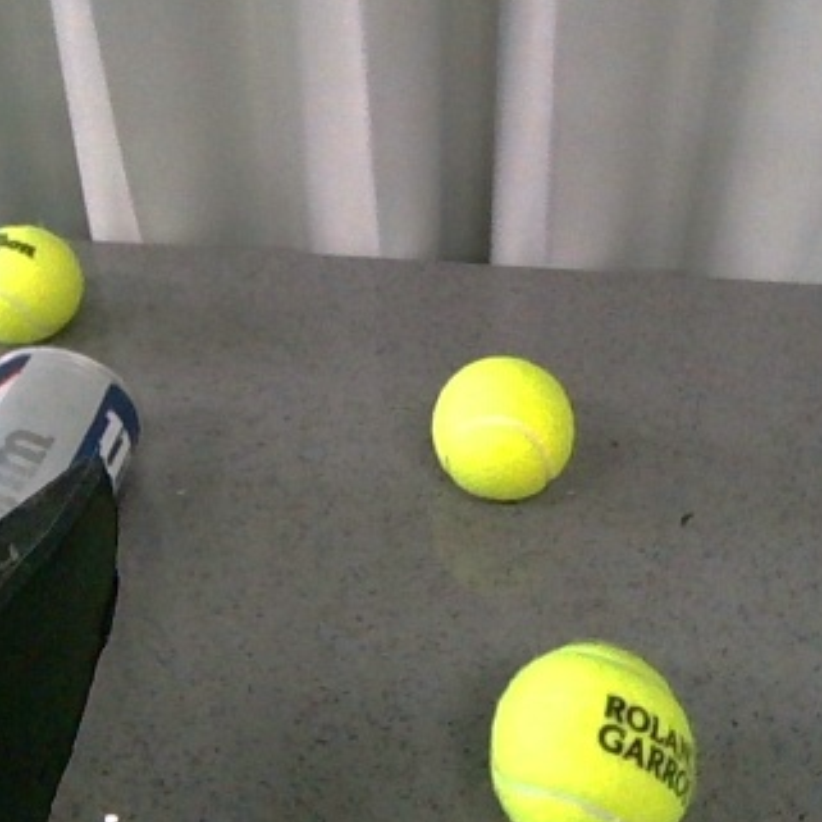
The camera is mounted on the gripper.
The distance from the gripper fingertips to the can at (49,411) is what? Answer: roughly 38.9 cm
What's the approach-axis offset to the yellow ball at (505,428) from the fingertips? Answer: Approx. 28.7 cm.
What's the remaining forward stroke to the tennis ball at (590,731)? Answer: 12.2 cm from the fingertips.
From the jaws, how far left or right is the tennis ball at (590,731)? Answer: 3.7 cm to the right or so.
